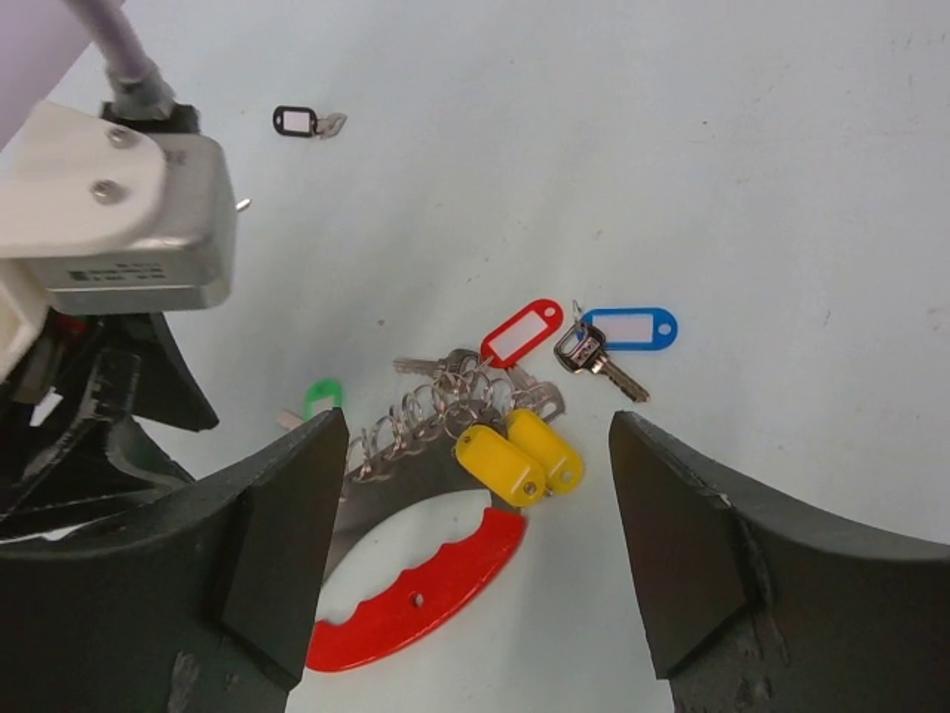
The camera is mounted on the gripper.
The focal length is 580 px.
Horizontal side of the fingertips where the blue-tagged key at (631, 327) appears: right
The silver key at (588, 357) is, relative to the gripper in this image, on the right.
